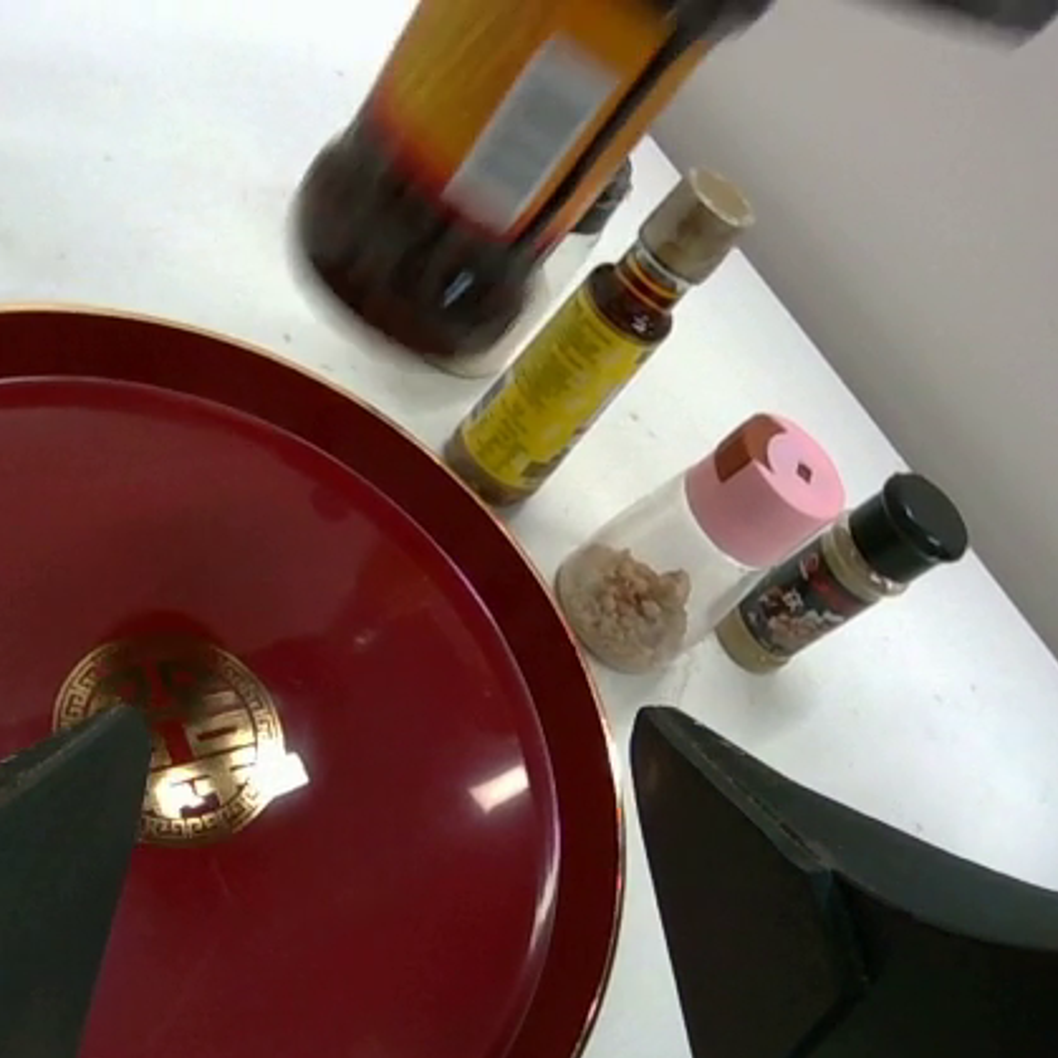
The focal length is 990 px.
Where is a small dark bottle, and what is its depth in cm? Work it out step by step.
Position in the image: (902, 531)
Endpoints: (721, 641), (950, 502)
Size in the image = sqrt((950 - 721)^2 + (641 - 502)^2) = 268 px
True size ≈ 11.0 cm
Distance = focal length * true size / size in the image = 990 * 11.0 / 268 = 40.6 cm
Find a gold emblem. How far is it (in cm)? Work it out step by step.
Position in the image: (223, 763)
Endpoints: (112, 642), (246, 823)
Size in the image = sqrt((246 - 112)^2 + (823 - 642)^2) = 225 px
True size ≈ 6.9 cm
Distance = focal length * true size / size in the image = 990 * 6.9 / 225 = 30.4 cm
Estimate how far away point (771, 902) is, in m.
0.091
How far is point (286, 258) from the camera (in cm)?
44.2
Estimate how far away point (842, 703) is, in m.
0.472
